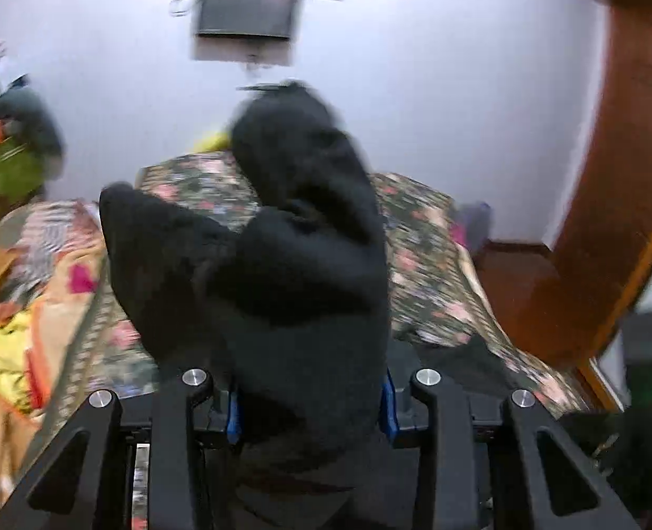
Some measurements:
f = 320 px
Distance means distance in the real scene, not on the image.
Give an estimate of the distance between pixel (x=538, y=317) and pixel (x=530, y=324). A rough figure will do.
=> 0.1 meters.
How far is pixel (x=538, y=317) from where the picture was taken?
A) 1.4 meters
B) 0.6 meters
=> A
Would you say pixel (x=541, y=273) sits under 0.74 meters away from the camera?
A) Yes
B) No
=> B
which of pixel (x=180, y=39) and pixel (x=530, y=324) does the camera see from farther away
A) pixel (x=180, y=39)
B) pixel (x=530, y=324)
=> B
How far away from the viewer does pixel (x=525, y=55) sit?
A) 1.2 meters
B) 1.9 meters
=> A
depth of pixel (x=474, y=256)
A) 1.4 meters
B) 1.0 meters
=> A
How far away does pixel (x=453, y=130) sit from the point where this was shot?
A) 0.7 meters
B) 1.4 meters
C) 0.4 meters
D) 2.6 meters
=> B
